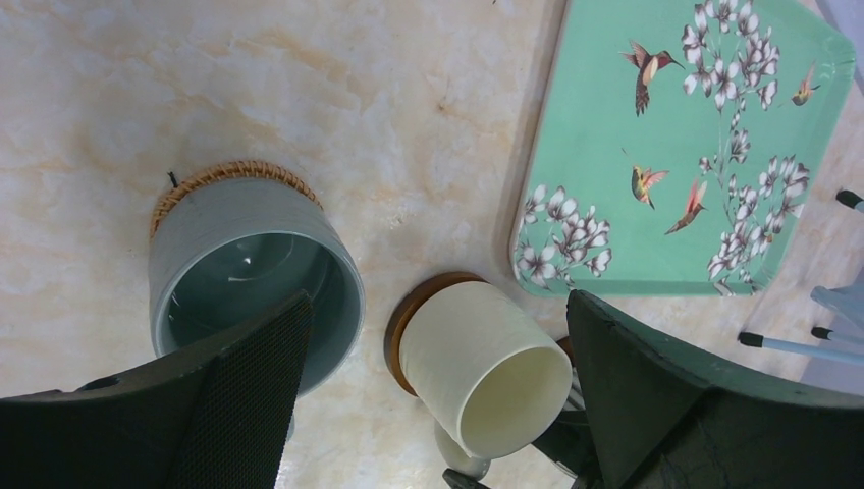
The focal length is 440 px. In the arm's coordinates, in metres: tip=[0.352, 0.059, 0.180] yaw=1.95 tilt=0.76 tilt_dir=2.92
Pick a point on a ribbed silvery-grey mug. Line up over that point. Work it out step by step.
Ribbed silvery-grey mug: at (265, 224)
Going straight down, the gripper lands at: (321, 215)
Error right in the picture: about -0.045 m
Error up in the picture: about 0.017 m (measured in the arm's xy plane; from this camera angle, the point appears below the landing spot)
Picture right, in the arm's axes = (cos(yaw), sin(yaw)) = (cos(1.95), sin(1.95)) = (-0.370, 0.929)
Picture up, in the arm's axes = (-sin(yaw), cos(yaw)) = (-0.929, -0.370)
Move = error right * picture right + error up * picture up = -0.045 * (-0.370, 0.929) + 0.017 * (-0.929, -0.370) = (0.001, -0.048) m
Target = tip + move = (0.352, 0.059) + (0.001, -0.048) = (0.353, 0.011) m
Distance to move = sqrt(0.001^2 + (-0.048)^2) = 0.048 m
Lined up before the move (within 0.02 m)? 0.048 >= 0.02, so no
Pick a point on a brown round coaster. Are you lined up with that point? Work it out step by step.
Brown round coaster: at (448, 279)
Going straight down, the gripper lands at: (321, 215)
Error right in the picture: about 0.092 m
Error up in the picture: about -0.058 m
Picture right, in the arm's axes = (cos(yaw), sin(yaw)) = (cos(1.95), sin(1.95)) = (-0.370, 0.929)
Picture up, in the arm's axes = (-sin(yaw), cos(yaw)) = (-0.929, -0.370)
Move = error right * picture right + error up * picture up = 0.092 * (-0.370, 0.929) + (-0.058) * (-0.929, -0.370) = (0.020, 0.107) m
Target = tip + move = (0.352, 0.059) + (0.020, 0.107) = (0.372, 0.166) m
Distance to move = sqrt(0.020^2 + 0.107^2) = 0.109 m
Lined up (within 0.02 m)? 0.109 >= 0.02, so no
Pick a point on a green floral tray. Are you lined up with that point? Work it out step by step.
Green floral tray: at (697, 92)
Going straight down, the gripper lands at: (321, 215)
Error right in the picture: about 0.358 m
Error up in the picture: about 0.089 m
Picture right, in the arm's axes = (cos(yaw), sin(yaw)) = (cos(1.95), sin(1.95)) = (-0.370, 0.929)
Picture up, in the arm's axes = (-sin(yaw), cos(yaw)) = (-0.929, -0.370)
Move = error right * picture right + error up * picture up = 0.358 * (-0.370, 0.929) + 0.089 * (-0.929, -0.370) = (-0.215, 0.300) m
Target = tip + move = (0.352, 0.059) + (-0.215, 0.300) = (0.137, 0.359) m
Distance to move = sqrt((-0.215)^2 + 0.300^2) = 0.369 m
Lined up (within 0.02 m)? 0.369 >= 0.02, so no
